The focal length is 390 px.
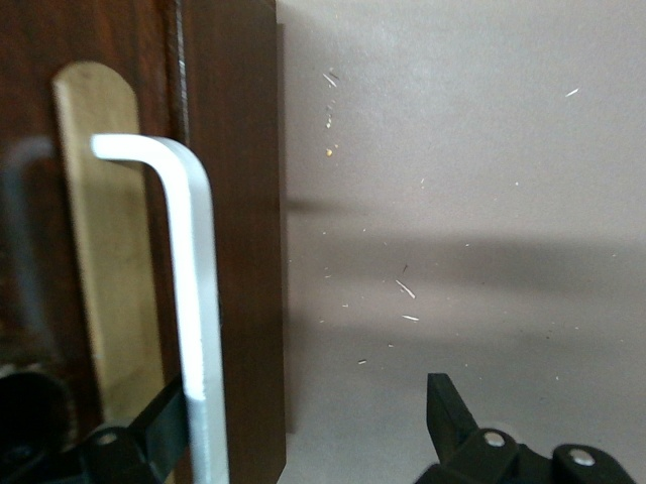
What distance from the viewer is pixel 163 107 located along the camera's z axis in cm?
14.3

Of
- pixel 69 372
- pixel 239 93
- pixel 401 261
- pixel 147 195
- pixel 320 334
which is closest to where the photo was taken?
pixel 69 372

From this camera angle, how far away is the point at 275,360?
0.883 feet

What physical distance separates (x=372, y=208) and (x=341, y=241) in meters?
0.031

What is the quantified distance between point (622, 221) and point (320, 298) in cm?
18.8

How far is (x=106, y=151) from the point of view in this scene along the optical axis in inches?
4.65

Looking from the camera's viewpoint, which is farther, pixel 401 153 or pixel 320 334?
pixel 320 334

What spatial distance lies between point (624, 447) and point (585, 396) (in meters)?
0.040

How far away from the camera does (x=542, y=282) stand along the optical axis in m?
0.237

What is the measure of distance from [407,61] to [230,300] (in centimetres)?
16.9

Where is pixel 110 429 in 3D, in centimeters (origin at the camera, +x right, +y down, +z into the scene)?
(-6.1, 5.2, 11.0)

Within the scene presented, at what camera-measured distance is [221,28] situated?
173mm

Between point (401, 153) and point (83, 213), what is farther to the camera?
point (401, 153)

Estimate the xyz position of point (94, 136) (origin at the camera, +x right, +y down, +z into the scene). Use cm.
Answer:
(-7.0, -3.3, 11.8)

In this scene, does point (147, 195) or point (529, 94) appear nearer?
point (147, 195)

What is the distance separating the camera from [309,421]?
0.305 metres

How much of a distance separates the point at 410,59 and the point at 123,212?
0.181 metres

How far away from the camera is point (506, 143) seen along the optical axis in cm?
22.4

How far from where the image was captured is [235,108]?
190mm

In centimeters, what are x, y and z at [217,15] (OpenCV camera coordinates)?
(-4.7, -10.0, 16.9)

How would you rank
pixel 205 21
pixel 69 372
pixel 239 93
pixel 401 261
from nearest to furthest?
pixel 69 372 < pixel 205 21 < pixel 239 93 < pixel 401 261

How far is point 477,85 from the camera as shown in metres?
0.221

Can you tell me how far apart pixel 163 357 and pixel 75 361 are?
0.113ft
